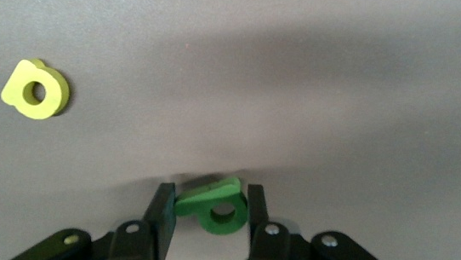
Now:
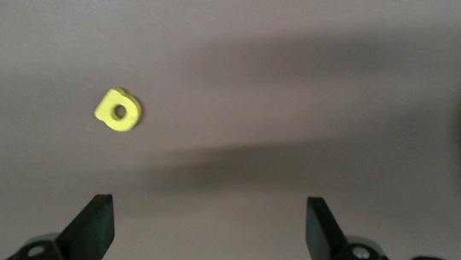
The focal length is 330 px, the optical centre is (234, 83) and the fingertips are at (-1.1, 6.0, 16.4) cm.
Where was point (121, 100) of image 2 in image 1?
[37, 75]
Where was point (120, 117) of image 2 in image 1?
[40, 101]
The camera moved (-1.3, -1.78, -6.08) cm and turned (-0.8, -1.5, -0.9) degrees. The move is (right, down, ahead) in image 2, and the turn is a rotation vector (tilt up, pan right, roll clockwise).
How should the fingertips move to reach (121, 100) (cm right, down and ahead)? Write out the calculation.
In image 1: (37, 75)
Lens distortion: small
Without the rotation = (37, 75) rotated by (0.8, 1.5, 0.9) degrees = (49, 68)
Shift in x = 49 - 121 = -72 px
Pixels from centre = 49 - 234 = -185 px
Depth = (focal length * move right - pixels from centre * move ahead) / shift = (330 * (-1.3) - (-185) * (-6.08)) / (-72) = (-429 - 1124.8) / (-72) = -1553.8 / (-72) = 21.6 cm
Right of the camera = (x - centre x) * depth / focal length = (121 - 234) * 21.6 / 330 = -7.4 cm
Down from the camera = (y - centre y) * depth / focal length = (100 - 83) * 21.6 / 330 = 1.1 cm
Offset = (right, down, depth) - fingertips = (-7.4, 1.1, 21.6) - (-1.1, 6.0, 16.4) = (-6.3, -4.9, 5.2) cm
Between the fingers? no
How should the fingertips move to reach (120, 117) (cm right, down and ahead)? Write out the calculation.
In image 1: (40, 101)
Lens distortion: small
Without the rotation = (40, 101) rotated by (0.8, 1.5, 0.9) degrees = (51, 93)
Shift in x = 51 - 120 = -69 px
Pixels from centre = 51 - 234 = -183 px
Depth = (focal length * move right - pixels from centre * move ahead) / shift = (330 * (-1.3) - (-183) * (-6.08)) / (-69) = (-429 - 1112.64) / (-69) = -1541.64 / (-69) = 22.3 cm
Right of the camera = (x - centre x) * depth / focal length = (120 - 234) * 22.3 / 330 = -7.7 cm
Down from the camera = (y - centre y) * depth / focal length = (117 - 83) * 22.3 / 330 = 2.3 cm
Offset = (right, down, depth) - fingertips = (-7.7, 2.3, 22.3) - (-1.1, 6.0, 16.4) = (-6.6, -3.7, 5.9) cm
Between the fingers? no
